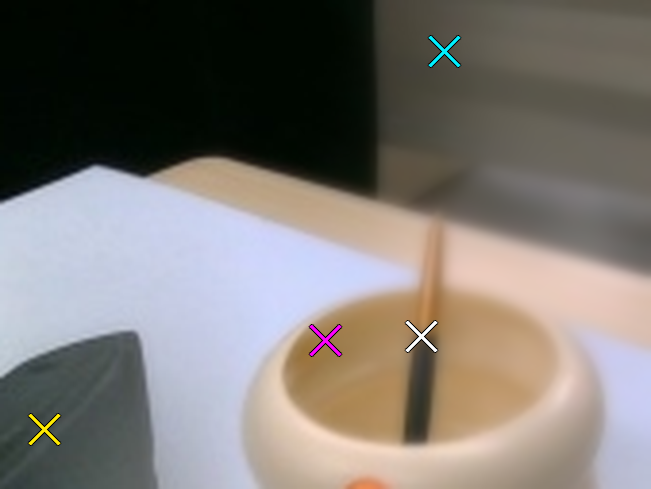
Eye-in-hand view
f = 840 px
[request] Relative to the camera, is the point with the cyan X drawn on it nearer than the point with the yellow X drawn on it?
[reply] nope
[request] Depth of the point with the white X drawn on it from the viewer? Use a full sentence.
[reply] The camera is separated from the point with the white X drawn on it by 10.2 inches.
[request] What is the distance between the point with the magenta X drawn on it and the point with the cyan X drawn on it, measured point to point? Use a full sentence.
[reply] A straight line from the point with the magenta X drawn on it to the point with the cyan X drawn on it would be 62.2 inches long.
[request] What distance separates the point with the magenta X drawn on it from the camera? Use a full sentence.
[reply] Measured from the camera, the point with the magenta X drawn on it is 10.2 inches away.
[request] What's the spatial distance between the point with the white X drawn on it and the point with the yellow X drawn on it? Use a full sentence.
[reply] The direct distance between the point with the white X drawn on it and the point with the yellow X drawn on it works out to 7.8 inches.
